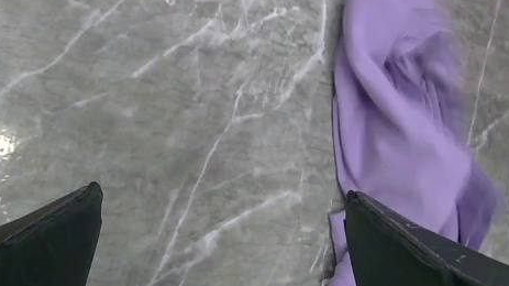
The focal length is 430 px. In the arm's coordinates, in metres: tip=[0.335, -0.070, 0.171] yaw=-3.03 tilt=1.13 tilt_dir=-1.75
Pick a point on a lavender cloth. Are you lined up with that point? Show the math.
Lavender cloth: at (400, 146)
Where the gripper would land if lowered vertically: (104, 206)
Gap right in the picture ≈ 0.234 m
Gap up in the picture ≈ 0.056 m
Picture right, in the arm's axes = (cos(yaw), sin(yaw)) = (cos(-3.03), sin(-3.03)) = (-0.994, -0.111)
Picture up, in the arm's axes = (-sin(yaw), cos(yaw)) = (0.111, -0.994)
Move = gap right * picture right + gap up * picture up = 0.234 * (-0.994, -0.111) + 0.056 * (0.111, -0.994) = (-0.226, -0.082) m
New position = tip + move = (0.335, -0.070) + (-0.226, -0.082) = (0.109, -0.152) m
Distance to move = sqrt((-0.226)^2 + (-0.082)^2) = 0.240 m
Lined up (within 0.02 m)? 0.240 >= 0.02, so no
